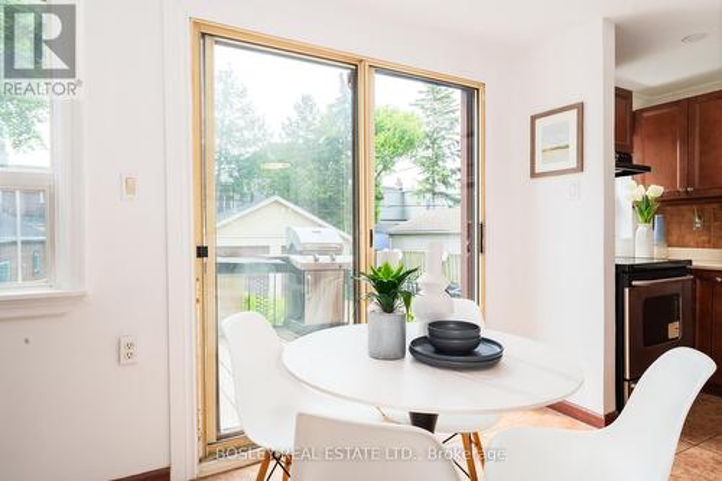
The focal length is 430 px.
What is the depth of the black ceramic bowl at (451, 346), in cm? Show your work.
Opposite edges: (428, 340), (481, 340)
Actual span ≈ 15.7 cm
Span in the image = 481 − 428 = 53 px
Distance from the camera = focal length × actual span ÷ span in the image = 430 × 15.7 ÷ 53 = 127.4 cm
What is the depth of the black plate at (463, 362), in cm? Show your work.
Opposite edges: (409, 352), (503, 354)
Actual span ≈ 27.2 cm
Span in the image = √((503 − 409)² + (354 − 352)²) = 94 px
Distance from the camera = focal length × actual span ÷ span in the image = 430 × 27.2 ÷ 94 = 124.4 cm
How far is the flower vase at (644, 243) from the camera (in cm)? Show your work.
Opposite edges: (644, 224), (644, 258)
Actual span ≈ 26.5 cm
Span in the image = 258 − 224 = 34 px
Distance from the camera = focal length × actual span ÷ span in the image = 430 × 26.5 ÷ 34 = 335.1 cm
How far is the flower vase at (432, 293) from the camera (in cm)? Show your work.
Opposite edges: (429, 242), (442, 319)
Actual span ≈ 26.1 cm
Span in the image = √((442 − 429)² + (319 − 242)²) = 78 px
Distance from the camera = focal length × actual span ÷ span in the image = 430 × 26.1 ÷ 78 = 143.9 cm
